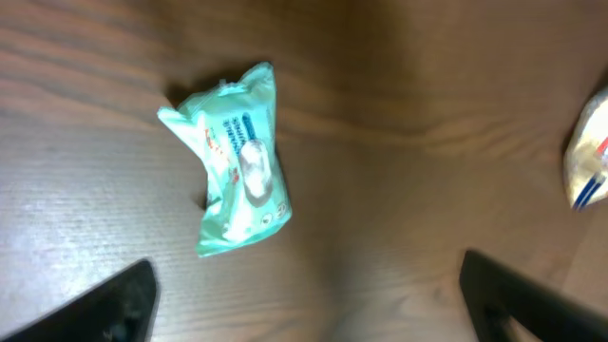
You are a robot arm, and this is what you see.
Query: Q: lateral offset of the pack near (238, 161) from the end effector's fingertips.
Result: About 1.5 in left, I think.
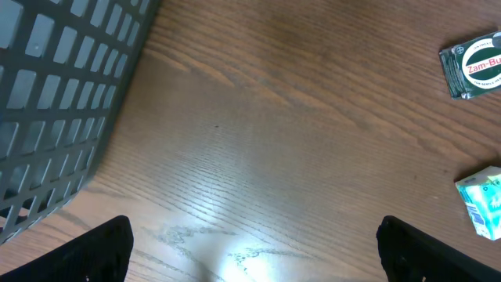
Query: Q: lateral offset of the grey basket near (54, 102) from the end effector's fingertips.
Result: About 5.9 in left, I think.
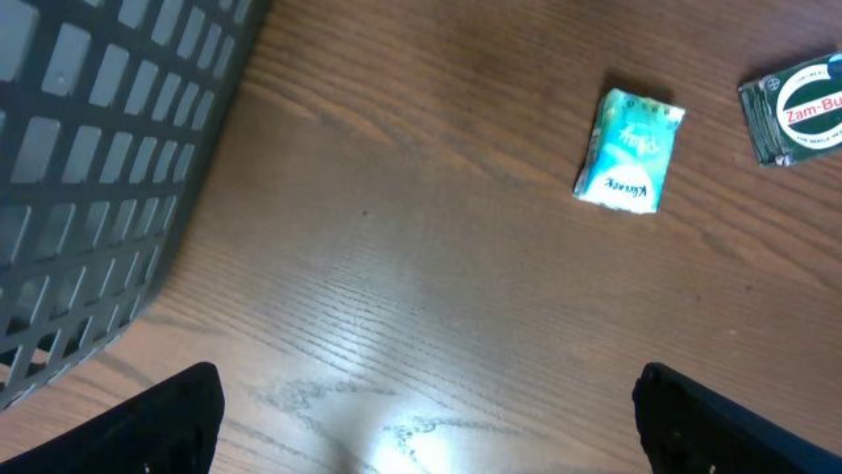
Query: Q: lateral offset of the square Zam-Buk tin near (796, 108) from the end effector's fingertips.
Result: About 9.9 in right, I think.
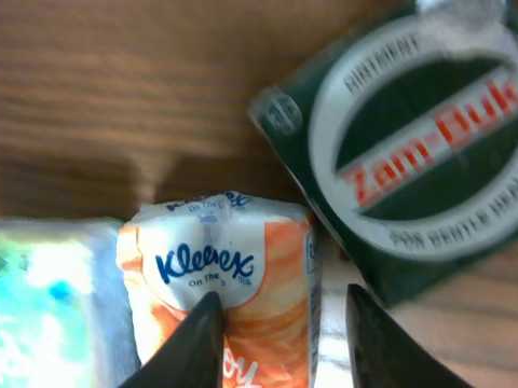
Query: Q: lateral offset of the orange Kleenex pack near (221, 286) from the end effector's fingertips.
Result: About 0.6 in left, I think.
